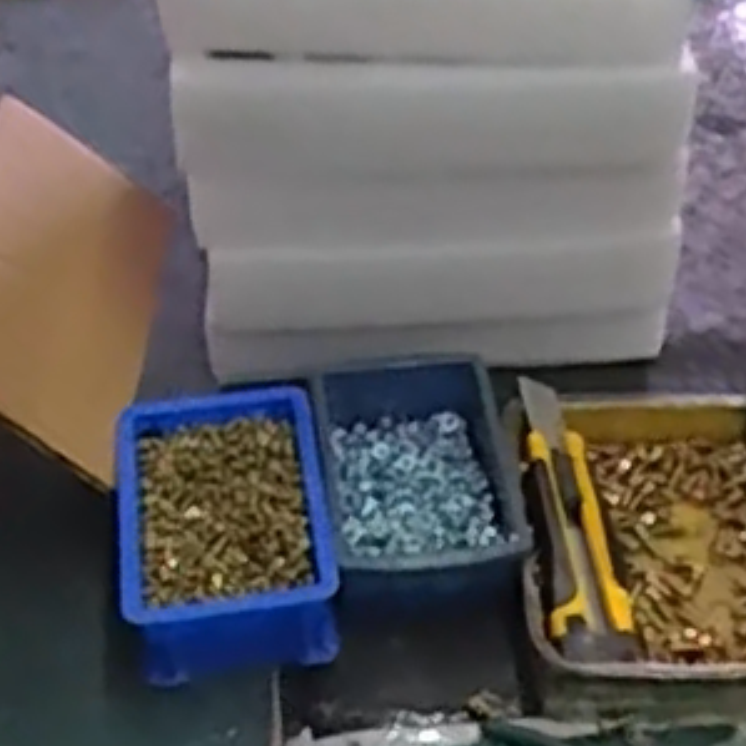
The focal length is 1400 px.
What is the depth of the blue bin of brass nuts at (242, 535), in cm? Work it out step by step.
Edge pixels: (227, 392), (227, 671)
Actual size ≈ 14.1 cm
Apparent size = 671 - 392 = 279 px
Distance = focal length × actual size / apparent size = 1400 × 14.1 / 279 = 70.8 cm
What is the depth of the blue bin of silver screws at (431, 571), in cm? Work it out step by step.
Edge pixels: (397, 361), (441, 601)
Actual size ≈ 12.8 cm
Apparent size = √((441 - 397)² + (601 - 361)²) = 244 px
Distance = focal length × actual size / apparent size = 1400 × 12.8 / 244 = 73.4 cm
